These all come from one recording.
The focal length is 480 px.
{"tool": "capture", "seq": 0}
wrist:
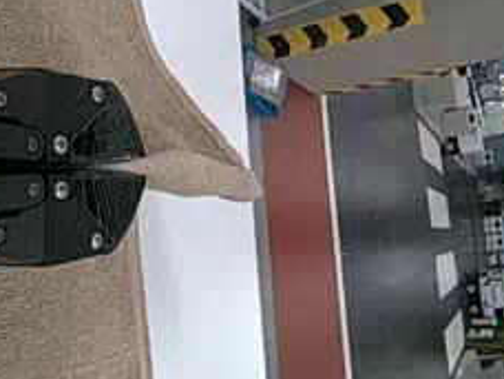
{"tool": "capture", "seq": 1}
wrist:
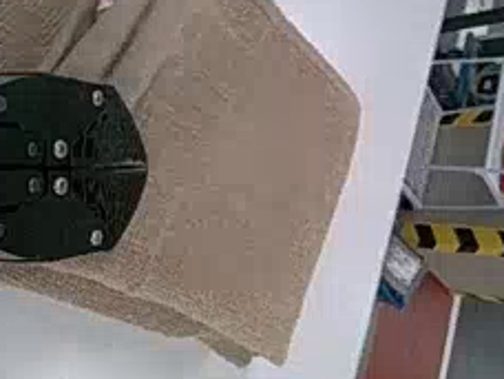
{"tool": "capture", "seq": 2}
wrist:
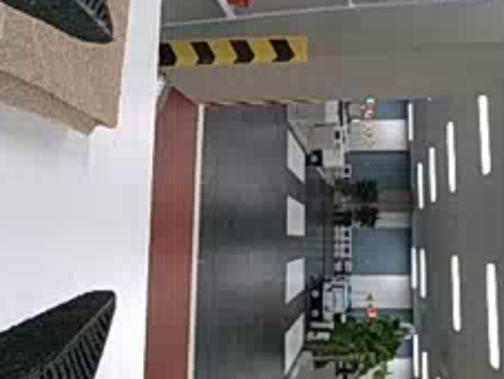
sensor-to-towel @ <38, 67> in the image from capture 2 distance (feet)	1.1
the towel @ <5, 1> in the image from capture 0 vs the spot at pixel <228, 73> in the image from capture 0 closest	towel @ <5, 1> in the image from capture 0
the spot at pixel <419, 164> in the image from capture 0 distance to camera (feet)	19.4
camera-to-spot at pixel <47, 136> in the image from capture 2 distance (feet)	1.3
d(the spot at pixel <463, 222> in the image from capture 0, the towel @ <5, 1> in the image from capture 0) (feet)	31.7
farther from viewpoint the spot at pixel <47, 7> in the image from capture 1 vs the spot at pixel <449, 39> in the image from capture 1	spot at pixel <449, 39> in the image from capture 1
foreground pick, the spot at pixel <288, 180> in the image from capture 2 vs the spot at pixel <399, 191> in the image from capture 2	spot at pixel <288, 180> in the image from capture 2
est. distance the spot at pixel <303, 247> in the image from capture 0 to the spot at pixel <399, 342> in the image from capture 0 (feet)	6.3
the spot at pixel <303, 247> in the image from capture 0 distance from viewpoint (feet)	8.8
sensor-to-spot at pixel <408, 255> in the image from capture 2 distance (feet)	35.4
